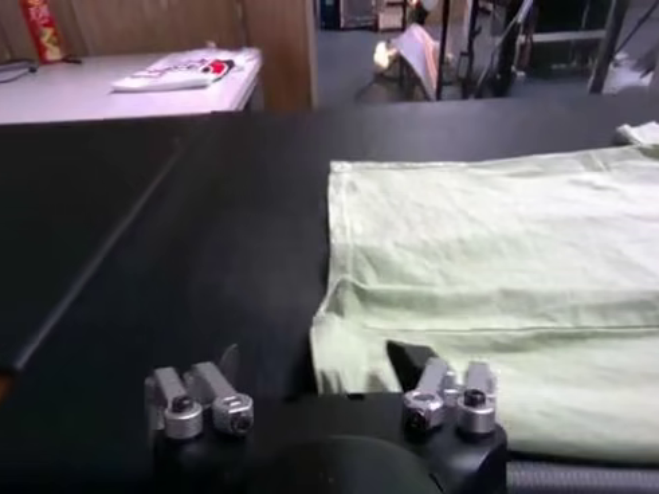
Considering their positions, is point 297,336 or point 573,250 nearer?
point 297,336

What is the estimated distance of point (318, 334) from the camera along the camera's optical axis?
268mm

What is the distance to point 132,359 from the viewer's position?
269 millimetres

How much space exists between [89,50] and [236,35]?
45.4 cm

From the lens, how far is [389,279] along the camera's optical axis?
0.318 metres

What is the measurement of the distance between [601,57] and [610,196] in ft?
7.437

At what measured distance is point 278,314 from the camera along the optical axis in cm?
30.1

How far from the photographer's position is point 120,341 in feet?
0.921

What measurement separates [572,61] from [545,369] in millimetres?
4190

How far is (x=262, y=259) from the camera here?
0.355m

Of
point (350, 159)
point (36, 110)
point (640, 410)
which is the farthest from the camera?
point (36, 110)

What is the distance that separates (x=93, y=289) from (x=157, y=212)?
11.9cm

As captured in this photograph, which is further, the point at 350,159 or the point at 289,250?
the point at 350,159

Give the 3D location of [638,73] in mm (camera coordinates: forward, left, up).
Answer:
(2564, -1708, 964)

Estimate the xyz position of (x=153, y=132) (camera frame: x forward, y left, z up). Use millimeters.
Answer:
(621, 255, 166)

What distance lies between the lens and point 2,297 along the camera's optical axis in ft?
1.053

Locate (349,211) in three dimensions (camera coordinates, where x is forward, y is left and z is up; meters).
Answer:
(0.407, -0.018, 0.033)

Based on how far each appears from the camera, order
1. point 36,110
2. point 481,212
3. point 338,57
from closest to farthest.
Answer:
1. point 481,212
2. point 36,110
3. point 338,57

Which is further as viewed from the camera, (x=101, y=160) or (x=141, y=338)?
(x=101, y=160)

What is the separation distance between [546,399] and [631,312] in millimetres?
93

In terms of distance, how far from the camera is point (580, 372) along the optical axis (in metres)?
0.274

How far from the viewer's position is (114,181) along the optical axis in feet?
1.600

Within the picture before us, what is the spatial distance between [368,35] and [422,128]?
215.19 inches
